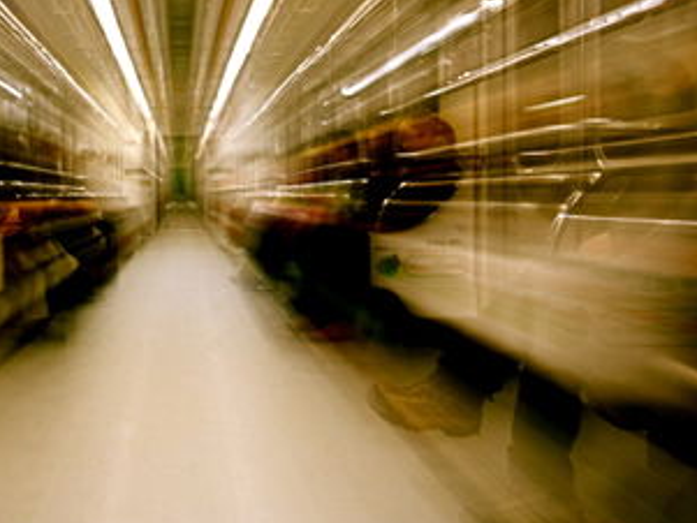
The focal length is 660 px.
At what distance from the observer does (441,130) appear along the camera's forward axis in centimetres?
440

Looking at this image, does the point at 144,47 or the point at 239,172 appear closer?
the point at 144,47

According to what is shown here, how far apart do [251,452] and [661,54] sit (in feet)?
7.08

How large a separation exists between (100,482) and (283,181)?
6.90 meters

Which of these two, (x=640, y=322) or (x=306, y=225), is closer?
(x=640, y=322)

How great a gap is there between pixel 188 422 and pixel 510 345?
4.20 ft

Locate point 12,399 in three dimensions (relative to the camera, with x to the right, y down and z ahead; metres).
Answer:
(-1.53, 0.64, 2.83)

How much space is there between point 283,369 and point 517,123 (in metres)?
1.81

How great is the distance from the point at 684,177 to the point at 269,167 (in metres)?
7.79

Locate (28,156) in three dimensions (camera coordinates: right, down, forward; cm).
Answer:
(-292, -95, 554)

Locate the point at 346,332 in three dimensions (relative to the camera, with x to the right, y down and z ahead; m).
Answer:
(-0.06, 0.44, 4.49)

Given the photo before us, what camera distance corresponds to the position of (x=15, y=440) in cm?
238

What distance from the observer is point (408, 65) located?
4938mm

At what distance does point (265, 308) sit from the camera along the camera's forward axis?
5416 mm

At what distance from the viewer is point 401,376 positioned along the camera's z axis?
3572 mm

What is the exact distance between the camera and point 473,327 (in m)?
3.05

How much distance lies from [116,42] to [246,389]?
15.3ft

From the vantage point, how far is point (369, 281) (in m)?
4.17

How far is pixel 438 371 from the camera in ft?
10.9

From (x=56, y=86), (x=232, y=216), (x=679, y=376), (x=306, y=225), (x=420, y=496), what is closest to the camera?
(x=679, y=376)

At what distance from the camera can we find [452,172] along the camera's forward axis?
4151 millimetres

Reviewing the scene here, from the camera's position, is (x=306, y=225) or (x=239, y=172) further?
(x=239, y=172)

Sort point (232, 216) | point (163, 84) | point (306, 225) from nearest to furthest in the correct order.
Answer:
1. point (306, 225)
2. point (163, 84)
3. point (232, 216)
